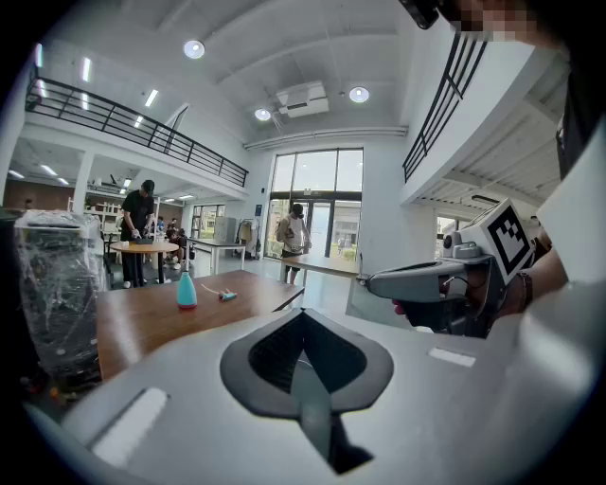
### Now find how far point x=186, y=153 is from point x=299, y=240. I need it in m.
4.1 meters

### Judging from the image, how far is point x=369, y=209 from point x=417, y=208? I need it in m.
1.4 meters

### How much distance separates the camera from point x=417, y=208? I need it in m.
3.4 meters

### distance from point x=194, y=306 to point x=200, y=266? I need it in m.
3.5 meters

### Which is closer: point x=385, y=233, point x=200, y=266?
point x=200, y=266

